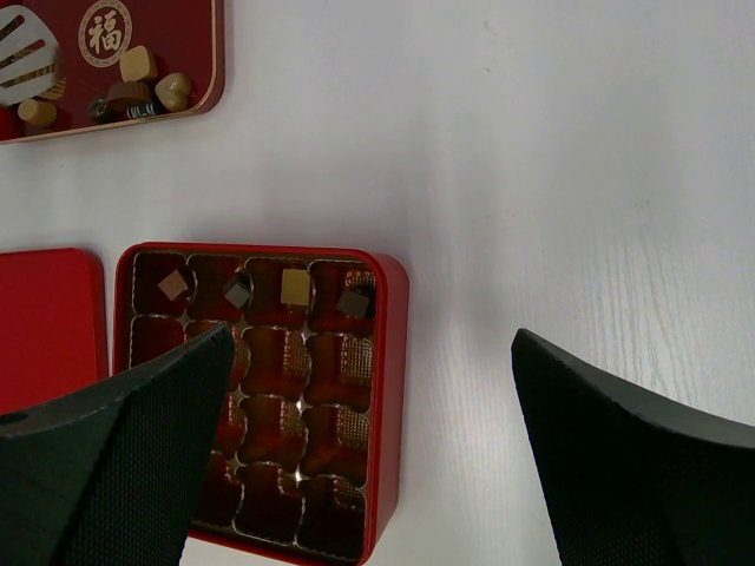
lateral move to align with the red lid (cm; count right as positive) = -27.0
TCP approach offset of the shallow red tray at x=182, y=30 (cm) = 28.9
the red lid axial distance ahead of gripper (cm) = 11.6
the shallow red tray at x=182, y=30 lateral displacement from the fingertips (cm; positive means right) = -14.9
